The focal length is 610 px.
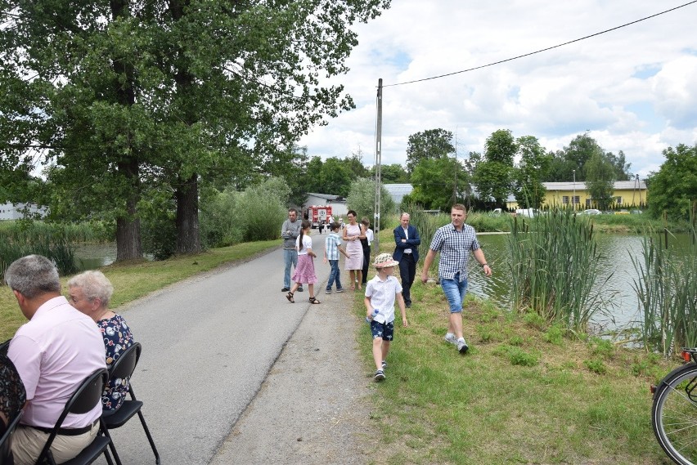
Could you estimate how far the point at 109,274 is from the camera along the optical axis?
18500mm

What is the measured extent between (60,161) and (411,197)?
55114 mm

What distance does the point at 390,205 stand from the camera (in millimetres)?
54125

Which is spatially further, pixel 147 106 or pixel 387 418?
pixel 147 106

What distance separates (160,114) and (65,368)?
17.1 metres

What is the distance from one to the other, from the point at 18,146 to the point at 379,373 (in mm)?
17010

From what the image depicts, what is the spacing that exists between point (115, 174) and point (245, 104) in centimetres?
524

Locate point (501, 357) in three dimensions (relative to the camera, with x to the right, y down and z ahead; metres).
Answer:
(1.90, 1.55, 7.50)

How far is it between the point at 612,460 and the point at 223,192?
112 ft

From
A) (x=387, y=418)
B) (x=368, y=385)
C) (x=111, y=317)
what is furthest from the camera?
(x=368, y=385)

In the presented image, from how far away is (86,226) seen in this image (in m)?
39.8

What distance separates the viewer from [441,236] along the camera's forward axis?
8.12 meters

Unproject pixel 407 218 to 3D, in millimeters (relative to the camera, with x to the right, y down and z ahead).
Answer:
(1171, -275, 11977)

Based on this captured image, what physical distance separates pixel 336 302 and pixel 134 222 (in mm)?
12894

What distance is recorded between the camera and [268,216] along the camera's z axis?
39688 millimetres

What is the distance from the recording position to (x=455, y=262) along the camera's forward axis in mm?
8008

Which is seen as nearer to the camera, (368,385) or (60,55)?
(368,385)

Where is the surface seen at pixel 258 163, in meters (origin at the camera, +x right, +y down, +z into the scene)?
(-3.51, -2.70, 23.53)

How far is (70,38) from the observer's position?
1825cm

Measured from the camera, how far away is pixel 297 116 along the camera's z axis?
24.5 meters

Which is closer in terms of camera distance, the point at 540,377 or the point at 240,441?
the point at 240,441

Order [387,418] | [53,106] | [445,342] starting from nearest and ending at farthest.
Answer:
[387,418]
[445,342]
[53,106]

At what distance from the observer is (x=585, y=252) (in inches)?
372
